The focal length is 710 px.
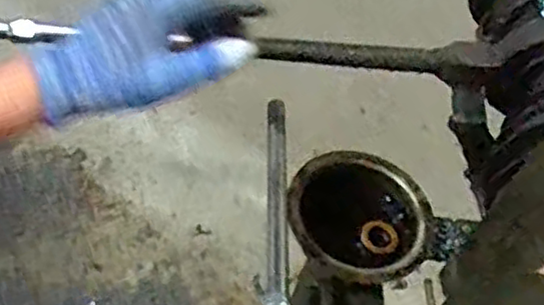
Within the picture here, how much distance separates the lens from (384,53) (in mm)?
573

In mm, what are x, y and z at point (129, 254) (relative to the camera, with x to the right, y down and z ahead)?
(-298, 214, 1461)

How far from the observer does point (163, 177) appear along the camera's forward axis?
1.574 metres

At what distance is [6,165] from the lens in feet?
4.669

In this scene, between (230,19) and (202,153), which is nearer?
(230,19)

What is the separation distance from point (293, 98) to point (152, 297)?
553 millimetres

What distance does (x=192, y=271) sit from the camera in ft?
4.801

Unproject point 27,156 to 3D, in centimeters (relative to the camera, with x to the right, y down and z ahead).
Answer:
(-55.4, 1.0, 155.1)

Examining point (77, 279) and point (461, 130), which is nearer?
point (461, 130)

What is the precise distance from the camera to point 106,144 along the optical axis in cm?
150.1

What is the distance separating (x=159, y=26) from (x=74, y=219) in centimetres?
112.9

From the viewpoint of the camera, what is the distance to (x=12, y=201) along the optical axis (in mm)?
1401

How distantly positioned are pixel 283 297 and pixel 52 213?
101.7cm

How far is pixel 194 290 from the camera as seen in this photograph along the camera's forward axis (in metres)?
1.451

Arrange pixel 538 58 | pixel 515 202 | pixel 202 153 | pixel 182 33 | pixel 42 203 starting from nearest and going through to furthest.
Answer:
1. pixel 182 33
2. pixel 515 202
3. pixel 538 58
4. pixel 42 203
5. pixel 202 153

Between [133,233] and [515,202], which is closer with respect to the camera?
[515,202]

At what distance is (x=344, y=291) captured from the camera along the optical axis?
66.6 centimetres

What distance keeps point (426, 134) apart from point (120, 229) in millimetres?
843

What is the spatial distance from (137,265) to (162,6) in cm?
113.5

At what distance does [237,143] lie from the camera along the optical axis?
62.45 inches

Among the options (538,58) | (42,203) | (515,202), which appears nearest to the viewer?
(515,202)

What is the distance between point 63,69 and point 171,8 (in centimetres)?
7.1

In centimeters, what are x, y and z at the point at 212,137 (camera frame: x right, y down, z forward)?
(-13.2, -3.4, 156.8)
